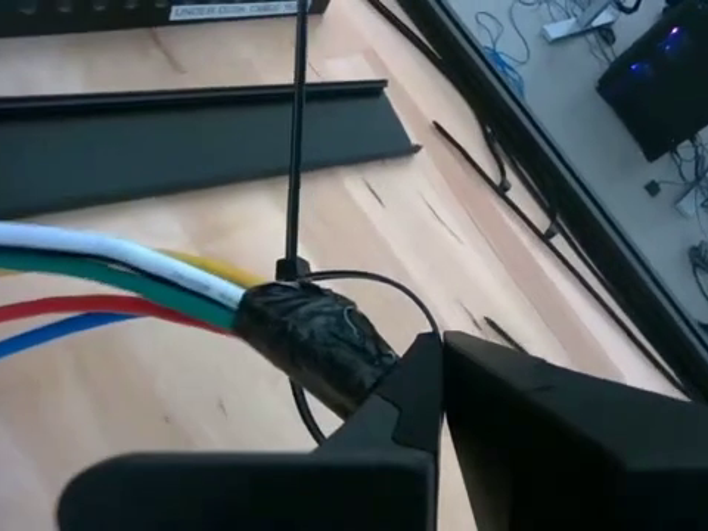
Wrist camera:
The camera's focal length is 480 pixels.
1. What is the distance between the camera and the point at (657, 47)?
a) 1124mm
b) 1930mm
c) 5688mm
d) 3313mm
b
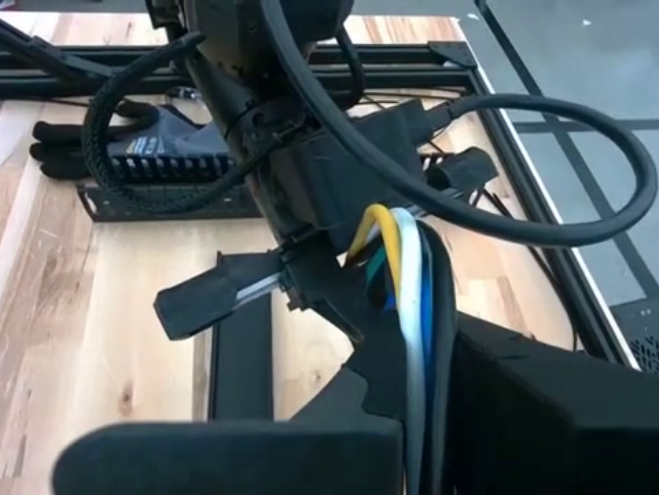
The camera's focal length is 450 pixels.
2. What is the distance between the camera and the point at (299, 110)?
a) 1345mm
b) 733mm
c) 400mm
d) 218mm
d
